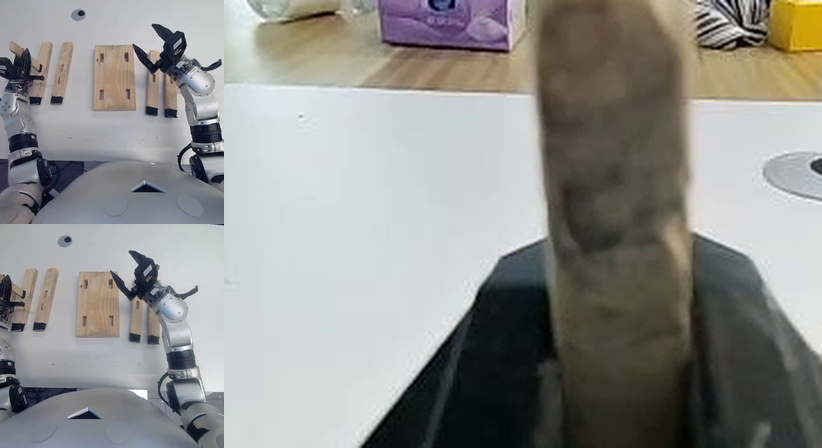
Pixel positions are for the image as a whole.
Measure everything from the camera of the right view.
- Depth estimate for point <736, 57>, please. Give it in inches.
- 19.5 in
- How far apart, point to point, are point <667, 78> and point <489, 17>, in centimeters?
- 47.0 cm
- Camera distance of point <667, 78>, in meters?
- 0.054 m
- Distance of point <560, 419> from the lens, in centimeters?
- 6.3 cm
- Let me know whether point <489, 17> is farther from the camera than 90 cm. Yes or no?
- no
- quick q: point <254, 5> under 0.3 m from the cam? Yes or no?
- no
